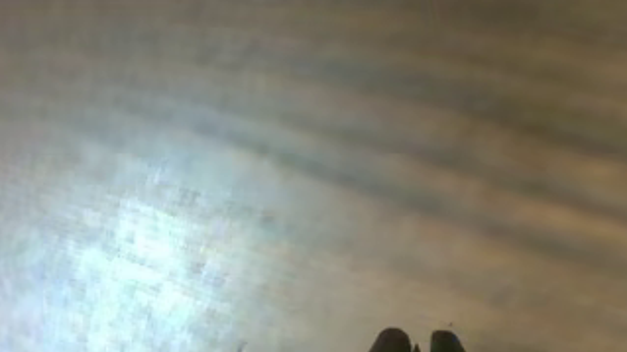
> Tell which is farther away: point (x=569, y=42) or point (x=291, y=341).
Point (x=291, y=341)
> Point (x=34, y=329) is how far from the camera?
20.1 cm
> Check the photo: how much farther is point (x=103, y=244) than point (x=569, y=154)?
6.8 cm
> Is distance camera to point (x=374, y=256) smaller than 27 cm? Return a boolean.
True
> distance from camera to point (x=602, y=77)?
10.3 cm
> Find the distance between point (x=34, y=329) and point (x=569, y=42).
17.0 cm
